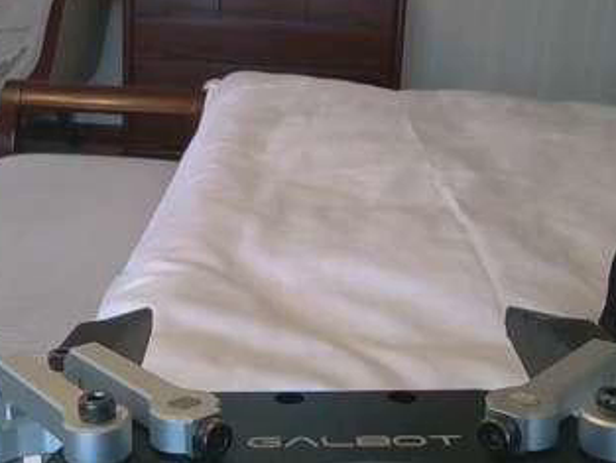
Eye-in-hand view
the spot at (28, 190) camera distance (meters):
1.39
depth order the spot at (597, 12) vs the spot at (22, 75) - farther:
spot at (597, 12)
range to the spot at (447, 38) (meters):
3.56
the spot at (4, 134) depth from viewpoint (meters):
1.67
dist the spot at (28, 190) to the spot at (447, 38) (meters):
2.59
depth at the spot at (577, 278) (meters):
0.65
